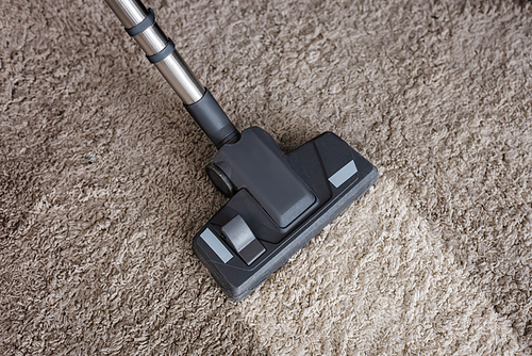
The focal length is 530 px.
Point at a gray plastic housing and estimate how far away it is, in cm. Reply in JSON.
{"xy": [278, 241], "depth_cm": 72.5}
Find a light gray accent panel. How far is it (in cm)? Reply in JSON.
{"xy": [238, 232], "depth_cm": 70.8}
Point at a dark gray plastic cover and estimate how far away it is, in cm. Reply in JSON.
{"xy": [265, 175], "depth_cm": 73.7}
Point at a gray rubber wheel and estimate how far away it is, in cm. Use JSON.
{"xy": [220, 179], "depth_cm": 76.1}
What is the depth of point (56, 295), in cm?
77.7
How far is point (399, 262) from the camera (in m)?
0.788
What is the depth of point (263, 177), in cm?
73.7
